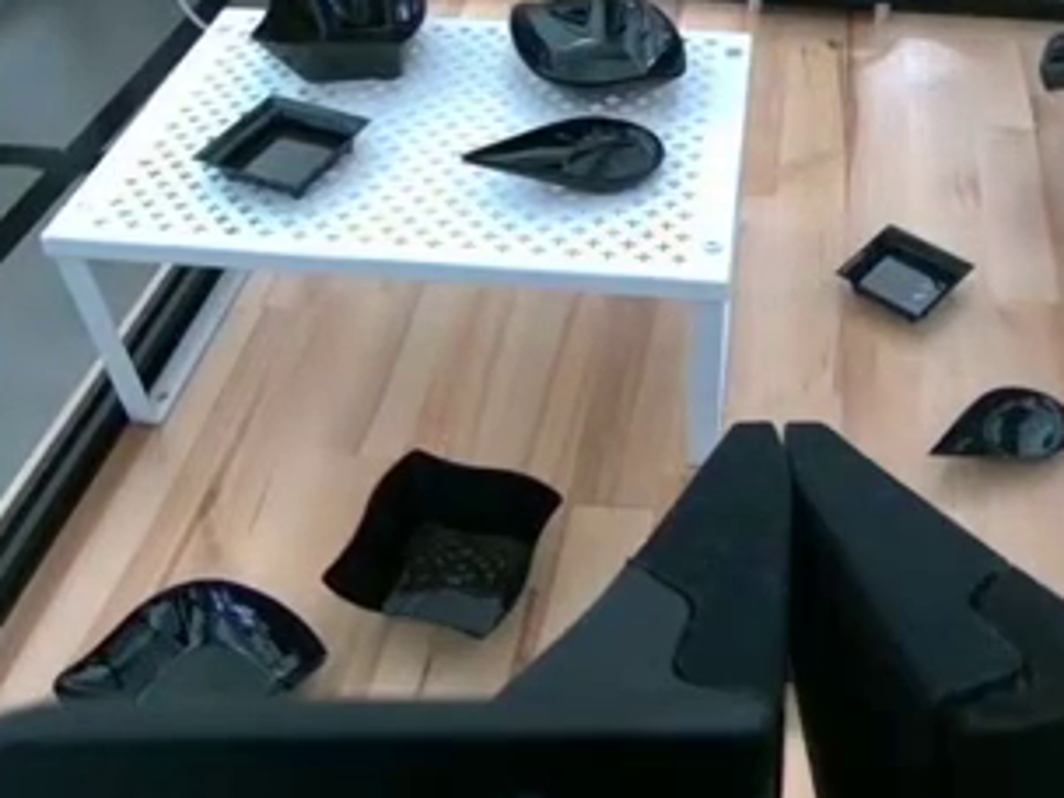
> Does the glossy black dish at column 439, row 554 measure less than 60 millimetres from side to side?
No
> Quick one: depth of the glossy black dish at column 439, row 554? Use mm.
531 millimetres
> Camera-to-small black plate at column 274, row 152 range? Use mm.
548 millimetres
